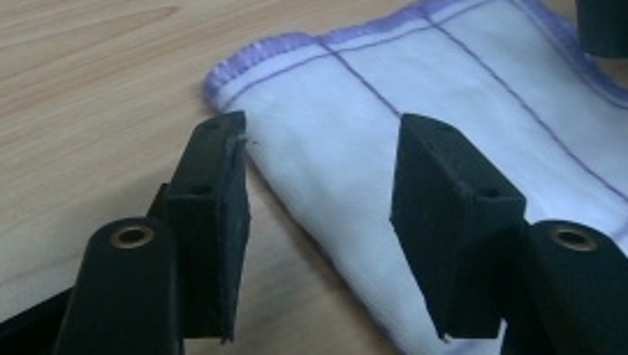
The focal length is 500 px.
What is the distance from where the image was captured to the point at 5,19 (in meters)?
0.15

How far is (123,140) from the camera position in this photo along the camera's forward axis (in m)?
0.14

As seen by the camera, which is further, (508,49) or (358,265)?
(508,49)

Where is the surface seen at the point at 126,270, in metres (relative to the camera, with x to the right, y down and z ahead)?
(-0.024, 0.012, 0.064)

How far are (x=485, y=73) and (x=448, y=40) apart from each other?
1.7 cm

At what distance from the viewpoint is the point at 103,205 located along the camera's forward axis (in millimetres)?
126

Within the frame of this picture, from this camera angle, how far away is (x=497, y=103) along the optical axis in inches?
6.51

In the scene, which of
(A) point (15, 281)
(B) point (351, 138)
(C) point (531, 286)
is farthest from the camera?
(B) point (351, 138)

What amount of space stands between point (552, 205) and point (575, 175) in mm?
25

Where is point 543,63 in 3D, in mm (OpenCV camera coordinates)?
(83, -42, 187)

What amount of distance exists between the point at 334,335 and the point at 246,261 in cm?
2.7

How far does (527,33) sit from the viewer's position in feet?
0.63

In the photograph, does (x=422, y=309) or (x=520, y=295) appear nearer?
(x=520, y=295)

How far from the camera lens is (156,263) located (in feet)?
0.21

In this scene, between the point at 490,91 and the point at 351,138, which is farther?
the point at 490,91

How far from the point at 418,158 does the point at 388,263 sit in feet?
0.14

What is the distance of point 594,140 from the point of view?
0.17 metres

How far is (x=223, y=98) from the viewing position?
0.14m

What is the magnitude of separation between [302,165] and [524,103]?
0.283 feet

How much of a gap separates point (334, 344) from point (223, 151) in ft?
0.20

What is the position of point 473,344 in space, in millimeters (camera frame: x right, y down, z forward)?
(30, 32, 102)

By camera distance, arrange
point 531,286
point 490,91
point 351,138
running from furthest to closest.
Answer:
1. point 490,91
2. point 351,138
3. point 531,286

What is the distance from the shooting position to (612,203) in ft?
0.51
